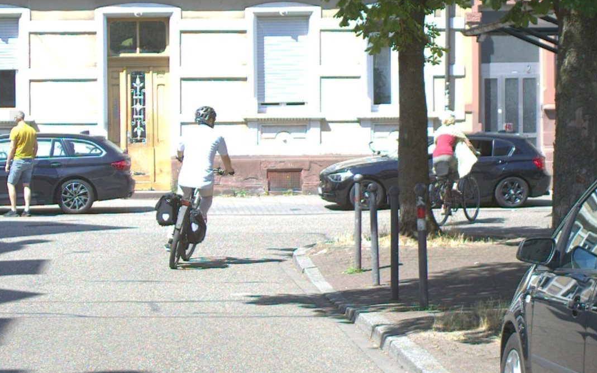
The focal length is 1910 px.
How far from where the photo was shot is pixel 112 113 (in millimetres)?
39424

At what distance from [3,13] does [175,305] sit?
22863mm

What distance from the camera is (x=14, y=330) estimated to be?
15113mm

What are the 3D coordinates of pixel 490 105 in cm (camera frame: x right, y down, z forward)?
(397, -168, 4002)

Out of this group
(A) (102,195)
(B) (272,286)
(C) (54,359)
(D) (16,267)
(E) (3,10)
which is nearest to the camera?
(C) (54,359)

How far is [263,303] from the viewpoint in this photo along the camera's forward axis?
17.7 metres

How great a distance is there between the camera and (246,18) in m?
39.6

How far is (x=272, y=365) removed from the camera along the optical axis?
43.1 feet

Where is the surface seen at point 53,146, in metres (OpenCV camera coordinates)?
(-4.40, -0.72, 34.23)

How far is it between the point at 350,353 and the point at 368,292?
15.3ft

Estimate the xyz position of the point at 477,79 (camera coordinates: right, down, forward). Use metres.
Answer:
(3.72, -2.21, 40.01)

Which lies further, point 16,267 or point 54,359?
point 16,267

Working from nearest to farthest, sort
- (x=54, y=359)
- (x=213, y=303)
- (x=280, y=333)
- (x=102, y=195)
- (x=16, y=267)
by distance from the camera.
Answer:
(x=54, y=359)
(x=280, y=333)
(x=213, y=303)
(x=16, y=267)
(x=102, y=195)

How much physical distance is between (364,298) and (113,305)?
8.16 ft

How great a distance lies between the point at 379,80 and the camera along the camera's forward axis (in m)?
39.8

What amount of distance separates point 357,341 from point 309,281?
5.39 meters

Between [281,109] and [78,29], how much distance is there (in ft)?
14.9

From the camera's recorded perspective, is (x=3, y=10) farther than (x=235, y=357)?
Yes

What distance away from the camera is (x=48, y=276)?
66.6 feet

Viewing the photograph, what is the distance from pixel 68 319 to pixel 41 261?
21.3 ft

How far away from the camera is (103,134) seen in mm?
34900

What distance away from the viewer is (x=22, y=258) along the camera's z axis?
74.5ft

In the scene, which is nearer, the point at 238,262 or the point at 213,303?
the point at 213,303
